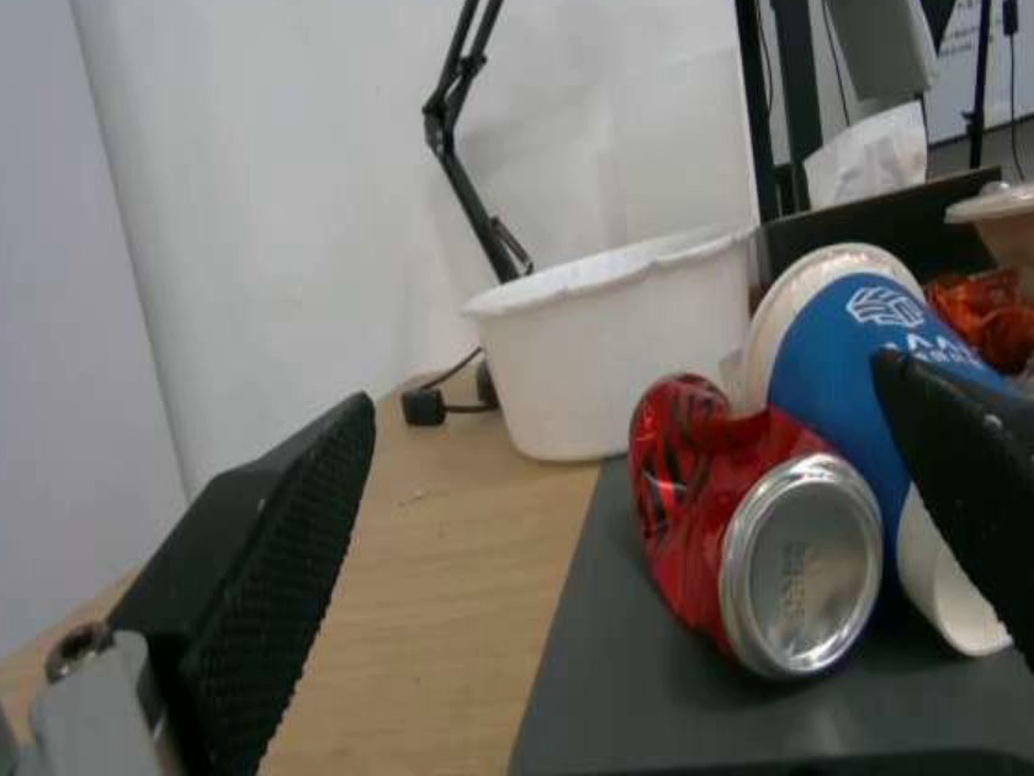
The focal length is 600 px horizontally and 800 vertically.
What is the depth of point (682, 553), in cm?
23.8
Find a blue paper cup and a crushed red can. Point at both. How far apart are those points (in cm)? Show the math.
Blue paper cup: at (849, 302), depth: about 23.1 cm
Crushed red can: at (759, 521), depth: about 17.3 cm
Difference across the image: about 7.3 cm
Depth difference = 23.1 - 17.3 = 5.8 cm
Total distance = sqrt(difference across the image^2 + depth difference^2) = sqrt(7.3^2 + 5.8^2) = 9.3 cm
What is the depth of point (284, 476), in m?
0.089
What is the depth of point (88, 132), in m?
0.828
